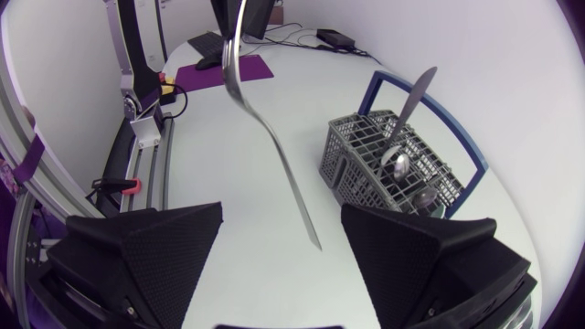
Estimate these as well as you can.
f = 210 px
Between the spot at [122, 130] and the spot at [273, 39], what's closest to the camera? The spot at [273, 39].
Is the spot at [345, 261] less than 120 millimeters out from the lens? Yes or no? No.
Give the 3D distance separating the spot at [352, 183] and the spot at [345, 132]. Around 87 millimeters.
